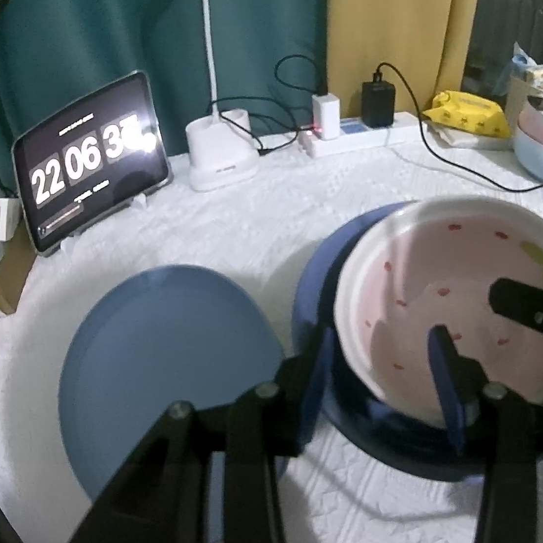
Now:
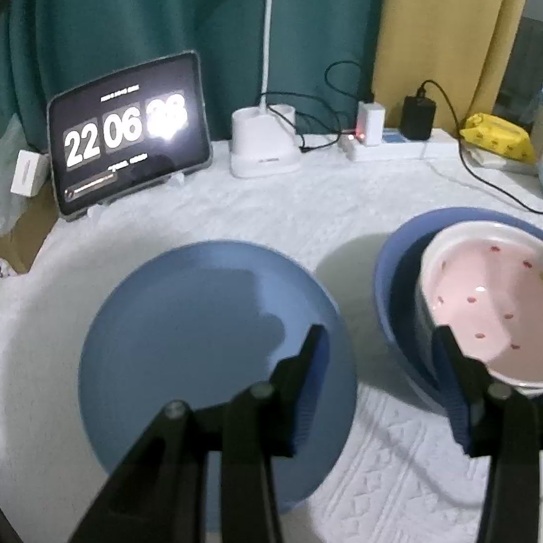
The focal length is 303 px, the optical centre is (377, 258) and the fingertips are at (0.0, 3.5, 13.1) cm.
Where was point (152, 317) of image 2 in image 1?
[115, 347]
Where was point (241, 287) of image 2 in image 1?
[190, 309]
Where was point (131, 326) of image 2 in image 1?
[98, 358]
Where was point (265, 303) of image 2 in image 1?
[214, 321]
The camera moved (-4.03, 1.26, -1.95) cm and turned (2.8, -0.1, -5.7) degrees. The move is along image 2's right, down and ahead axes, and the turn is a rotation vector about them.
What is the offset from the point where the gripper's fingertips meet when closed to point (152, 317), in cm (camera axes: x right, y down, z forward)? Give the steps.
Same point in image 1: (115, 347)
Lens distortion: too large to triangulate
Depth by eye ≈ 17.6 cm
Right of the camera ≈ -16.8 cm
Down from the camera ≈ 4.4 cm
From the fingertips = (right, down, depth) − fingertips = (-16.8, 4.4, 17.6) − (0.0, 3.5, 13.1) = (-16.8, 0.9, 4.5) cm
Is that point where the fingertips would close? no
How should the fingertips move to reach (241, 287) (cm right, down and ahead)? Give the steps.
Same point in image 1: (190, 309)
Lens distortion: too large to triangulate
Depth by eye ≈ 20.9 cm
Right of the camera ≈ -10.2 cm
Down from the camera ≈ 2.1 cm
From the fingertips = (right, down, depth) − fingertips = (-10.2, 2.1, 20.9) − (0.0, 3.5, 13.1) = (-10.2, -1.4, 7.8) cm
Is that point where the fingertips would close? no
